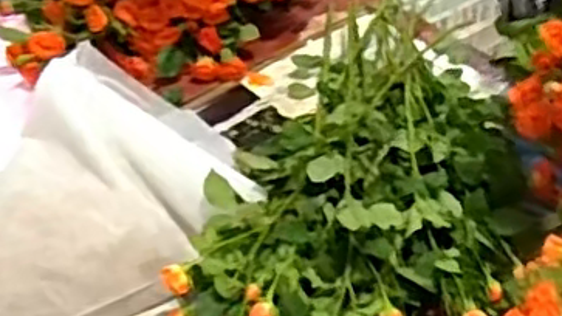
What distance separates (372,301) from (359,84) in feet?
1.158

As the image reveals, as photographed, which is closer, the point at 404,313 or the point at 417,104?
the point at 404,313

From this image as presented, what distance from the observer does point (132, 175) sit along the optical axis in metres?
0.864

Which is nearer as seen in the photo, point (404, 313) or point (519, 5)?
point (404, 313)

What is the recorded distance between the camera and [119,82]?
39.23 inches

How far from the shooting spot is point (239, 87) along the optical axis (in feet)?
3.487

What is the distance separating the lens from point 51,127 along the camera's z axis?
0.905 m

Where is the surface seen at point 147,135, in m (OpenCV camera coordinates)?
(-0.131, -0.022, 0.881)

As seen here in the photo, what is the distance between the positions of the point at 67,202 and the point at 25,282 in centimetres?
8.9

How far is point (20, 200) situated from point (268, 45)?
0.475m

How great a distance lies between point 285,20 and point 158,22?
19.8 cm

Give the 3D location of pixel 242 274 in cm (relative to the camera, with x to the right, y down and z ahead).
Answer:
(-3.4, 10.4, 78.8)

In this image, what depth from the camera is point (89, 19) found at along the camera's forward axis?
105.4cm

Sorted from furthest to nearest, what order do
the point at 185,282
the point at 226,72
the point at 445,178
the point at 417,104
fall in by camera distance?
the point at 226,72 → the point at 417,104 → the point at 445,178 → the point at 185,282

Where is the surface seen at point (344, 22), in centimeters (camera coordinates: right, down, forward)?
(8.2, -17.4, 114.3)

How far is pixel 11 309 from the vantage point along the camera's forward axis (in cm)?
75.5

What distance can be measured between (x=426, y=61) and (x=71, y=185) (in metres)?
0.467

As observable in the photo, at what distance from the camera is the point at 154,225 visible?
32.80 inches

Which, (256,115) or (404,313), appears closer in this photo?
(404,313)

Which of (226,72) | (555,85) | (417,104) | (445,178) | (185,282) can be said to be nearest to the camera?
(555,85)

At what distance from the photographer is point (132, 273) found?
2.634 feet

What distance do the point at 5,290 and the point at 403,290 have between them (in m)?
0.337

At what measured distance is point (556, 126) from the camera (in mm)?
697
